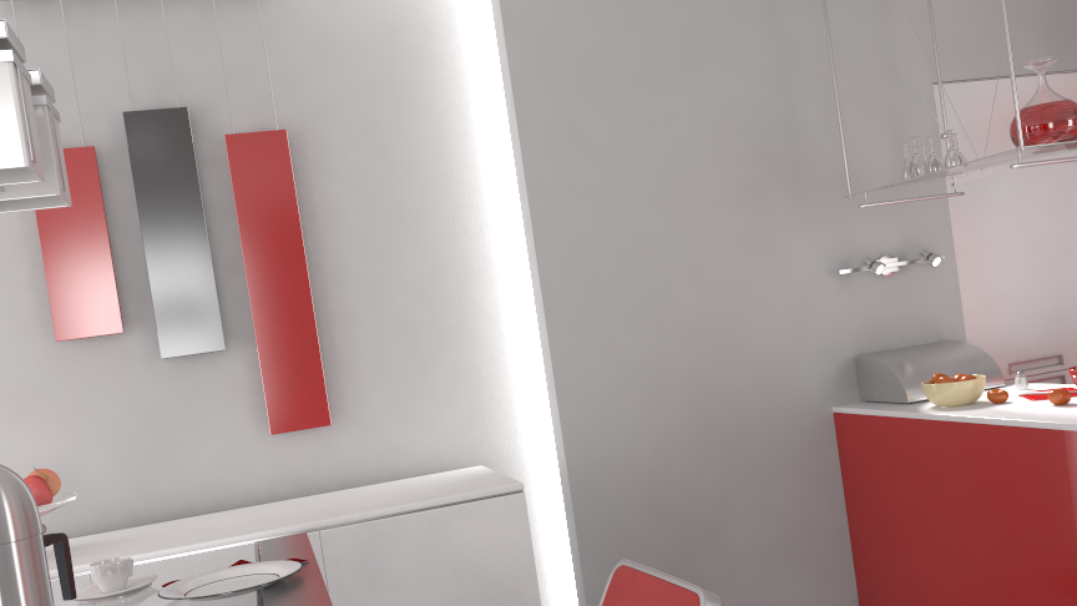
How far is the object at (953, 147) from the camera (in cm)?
359.7
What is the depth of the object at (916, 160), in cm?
364.5
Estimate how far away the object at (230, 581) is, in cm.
171.3
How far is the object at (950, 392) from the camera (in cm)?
363.4
